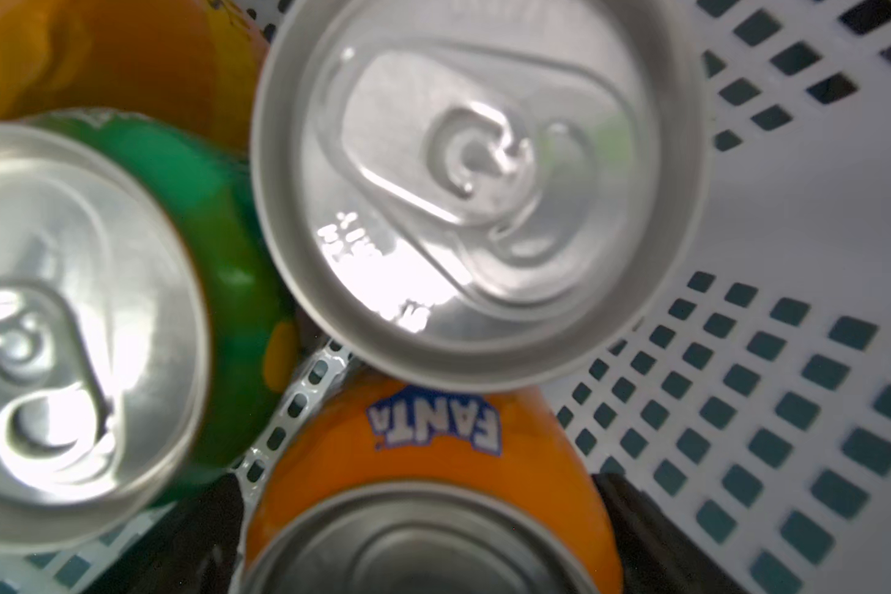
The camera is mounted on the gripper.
Looking through the wrist camera, on which side of the gripper would you find the green Sprite can at 52,337: right or left? Answer: left
As the camera sees it, are both 'the gripper isn't right of the green Sprite can at 52,337' and 'the green Sprite can at 52,337 isn't left of the gripper' true? Answer: no
